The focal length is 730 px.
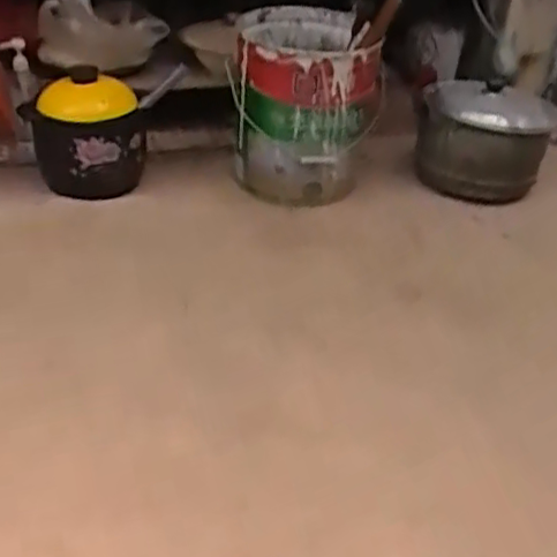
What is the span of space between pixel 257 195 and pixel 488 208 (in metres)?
0.526

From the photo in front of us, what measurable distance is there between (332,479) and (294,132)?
0.713 metres

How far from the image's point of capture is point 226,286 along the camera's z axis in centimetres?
124.0

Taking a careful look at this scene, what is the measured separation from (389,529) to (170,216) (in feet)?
2.492

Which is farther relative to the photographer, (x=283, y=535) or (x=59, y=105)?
(x=59, y=105)

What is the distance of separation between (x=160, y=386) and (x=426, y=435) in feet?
1.294

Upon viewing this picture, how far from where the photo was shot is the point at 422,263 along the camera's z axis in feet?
4.353

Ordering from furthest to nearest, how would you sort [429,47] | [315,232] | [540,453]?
[429,47] > [315,232] > [540,453]

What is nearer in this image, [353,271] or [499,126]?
[353,271]

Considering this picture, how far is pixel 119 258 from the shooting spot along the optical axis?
136.3 cm

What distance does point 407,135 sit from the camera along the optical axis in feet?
5.988

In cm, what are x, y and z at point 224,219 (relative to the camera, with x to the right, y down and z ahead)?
(-10.6, -11.5, 141.6)

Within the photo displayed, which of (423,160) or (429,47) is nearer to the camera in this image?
(423,160)

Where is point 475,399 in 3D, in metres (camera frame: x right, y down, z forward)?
(0.303, 0.186, 1.120)

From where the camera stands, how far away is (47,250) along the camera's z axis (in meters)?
1.394

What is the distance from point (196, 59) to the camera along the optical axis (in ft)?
5.316

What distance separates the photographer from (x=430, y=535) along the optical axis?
92.9 cm

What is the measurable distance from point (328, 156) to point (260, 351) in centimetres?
51.3

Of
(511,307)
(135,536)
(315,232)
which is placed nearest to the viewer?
(135,536)

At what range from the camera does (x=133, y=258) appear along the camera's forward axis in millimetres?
1366

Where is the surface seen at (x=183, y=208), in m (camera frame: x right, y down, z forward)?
(-0.187, -0.139, 1.436)

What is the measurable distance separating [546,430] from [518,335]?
186 mm

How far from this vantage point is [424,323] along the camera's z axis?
1224mm
